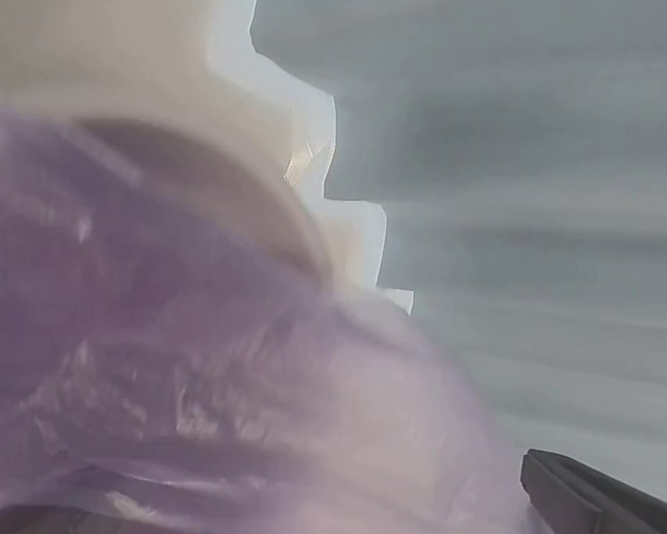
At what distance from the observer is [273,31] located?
384mm

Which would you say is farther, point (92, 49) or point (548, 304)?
point (548, 304)

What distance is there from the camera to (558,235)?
0.506 m

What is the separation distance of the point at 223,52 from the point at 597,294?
0.551 m

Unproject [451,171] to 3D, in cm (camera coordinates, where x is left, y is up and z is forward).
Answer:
(-13.2, 10.6, 43.6)

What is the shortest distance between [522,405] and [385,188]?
0.576 m

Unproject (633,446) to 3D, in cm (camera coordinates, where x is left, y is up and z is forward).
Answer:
(-61.1, -36.5, 66.9)

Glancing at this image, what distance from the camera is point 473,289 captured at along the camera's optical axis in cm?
57.5

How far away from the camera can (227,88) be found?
0.434 meters

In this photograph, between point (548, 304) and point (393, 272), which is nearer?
point (548, 304)

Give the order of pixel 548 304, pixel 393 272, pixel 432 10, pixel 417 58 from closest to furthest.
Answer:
pixel 432 10
pixel 417 58
pixel 548 304
pixel 393 272

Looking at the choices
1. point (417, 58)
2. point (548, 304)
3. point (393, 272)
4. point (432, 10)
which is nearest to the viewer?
point (432, 10)

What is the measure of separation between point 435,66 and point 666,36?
0.746ft

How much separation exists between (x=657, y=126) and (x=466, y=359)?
20.50 inches

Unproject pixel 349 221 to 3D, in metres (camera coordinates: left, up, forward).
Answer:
(-0.025, 0.073, 0.646)

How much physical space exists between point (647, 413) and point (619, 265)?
0.341 metres

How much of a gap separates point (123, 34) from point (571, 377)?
78.0 cm

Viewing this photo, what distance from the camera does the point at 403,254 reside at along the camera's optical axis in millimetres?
645

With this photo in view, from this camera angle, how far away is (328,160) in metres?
0.552

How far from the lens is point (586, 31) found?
0.286m

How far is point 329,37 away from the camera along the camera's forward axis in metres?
0.367

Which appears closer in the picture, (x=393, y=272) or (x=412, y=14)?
(x=412, y=14)

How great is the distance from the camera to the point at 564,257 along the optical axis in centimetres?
50.1
